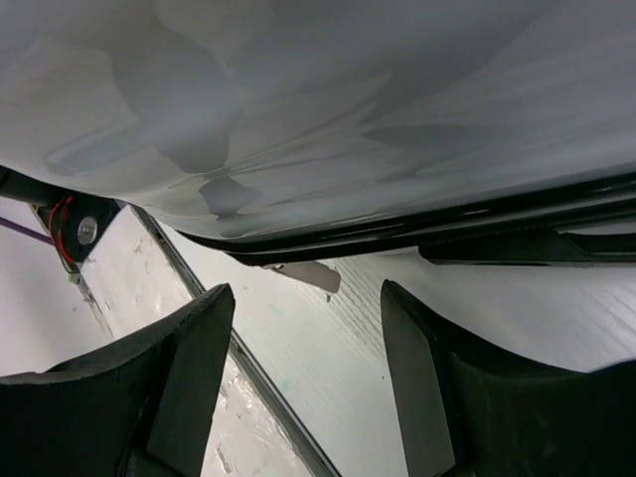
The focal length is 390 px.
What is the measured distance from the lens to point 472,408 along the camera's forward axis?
0.061 meters

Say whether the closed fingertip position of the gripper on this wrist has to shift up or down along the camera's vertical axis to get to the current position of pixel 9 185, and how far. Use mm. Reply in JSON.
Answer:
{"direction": "up", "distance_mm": 68}

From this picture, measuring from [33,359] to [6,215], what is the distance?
20.1cm

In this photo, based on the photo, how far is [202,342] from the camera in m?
0.109

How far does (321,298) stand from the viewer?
25.5 centimetres

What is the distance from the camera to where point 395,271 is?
23.4cm

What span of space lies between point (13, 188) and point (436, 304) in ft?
1.162

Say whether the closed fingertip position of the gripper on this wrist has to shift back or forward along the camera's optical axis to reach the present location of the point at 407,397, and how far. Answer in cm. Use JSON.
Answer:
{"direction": "back", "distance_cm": 4.3}

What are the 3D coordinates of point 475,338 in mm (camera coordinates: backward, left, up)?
(-89, -36, -22)

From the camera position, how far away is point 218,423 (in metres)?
0.272

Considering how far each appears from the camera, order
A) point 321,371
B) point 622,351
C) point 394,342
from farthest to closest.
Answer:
point 321,371
point 622,351
point 394,342

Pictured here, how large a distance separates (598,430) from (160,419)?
0.078 m

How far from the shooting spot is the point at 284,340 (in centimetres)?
26.1

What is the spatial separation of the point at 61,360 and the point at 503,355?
1.391 feet

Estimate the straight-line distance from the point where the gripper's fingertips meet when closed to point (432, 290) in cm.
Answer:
10.1

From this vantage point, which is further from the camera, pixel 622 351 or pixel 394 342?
pixel 622 351

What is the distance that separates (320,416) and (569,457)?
21.6cm

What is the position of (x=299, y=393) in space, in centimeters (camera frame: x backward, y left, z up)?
(-24.9, 1.2, -9.7)

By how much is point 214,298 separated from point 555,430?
0.329ft

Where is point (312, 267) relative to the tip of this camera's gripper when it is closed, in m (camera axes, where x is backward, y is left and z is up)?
(-0.111, -0.001, 0.003)

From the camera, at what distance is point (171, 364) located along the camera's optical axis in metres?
0.087

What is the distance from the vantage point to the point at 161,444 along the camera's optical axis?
0.270 feet

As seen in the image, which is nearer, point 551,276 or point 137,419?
point 137,419

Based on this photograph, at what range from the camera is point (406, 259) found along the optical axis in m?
0.232

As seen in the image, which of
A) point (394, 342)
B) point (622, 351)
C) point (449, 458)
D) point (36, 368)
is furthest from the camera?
point (36, 368)

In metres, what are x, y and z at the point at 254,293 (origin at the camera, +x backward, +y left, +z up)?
(-0.279, 0.046, -0.036)

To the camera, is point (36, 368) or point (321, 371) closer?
point (321, 371)
